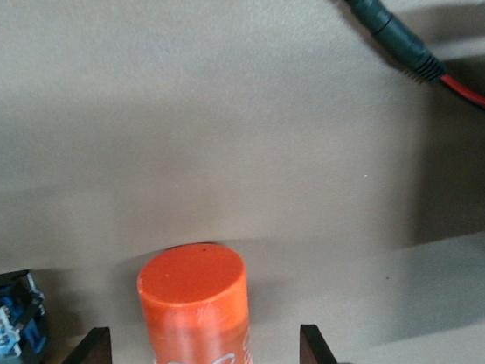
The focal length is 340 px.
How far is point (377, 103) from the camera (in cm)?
15.2
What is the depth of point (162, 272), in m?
0.146
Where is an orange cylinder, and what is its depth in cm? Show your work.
Position in the image: (193, 285)
Edge pixels: (148, 333), (248, 326)
Apparent span = sqrt((248 - 148)^2 + (333 - 326)^2) = 100 px
Physical span ≈ 4.3 cm
Depth = focal length * physical span / apparent span = 340 * 4.3 / 100 = 14.6 cm
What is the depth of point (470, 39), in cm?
14.8
